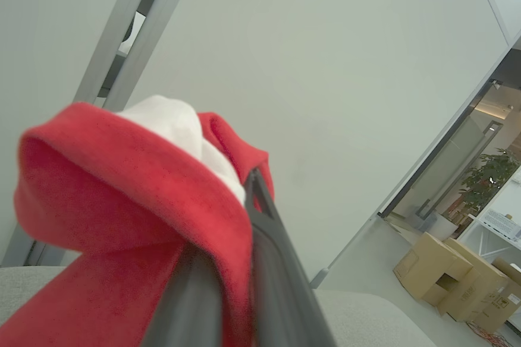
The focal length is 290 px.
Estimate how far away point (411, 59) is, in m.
0.815
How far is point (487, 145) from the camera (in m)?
3.748
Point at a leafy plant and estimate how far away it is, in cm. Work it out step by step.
Location: (493, 174)
Edges: (464, 203), (507, 152)
Span in pixels = √((507 - 464)² + (203 - 152)²) = 67 px
Real span ≈ 81.0 cm
Depth = focal length · real span / span in pixels = 290 · 81.0 / 67 = 350.6 cm
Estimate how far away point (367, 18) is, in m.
0.695
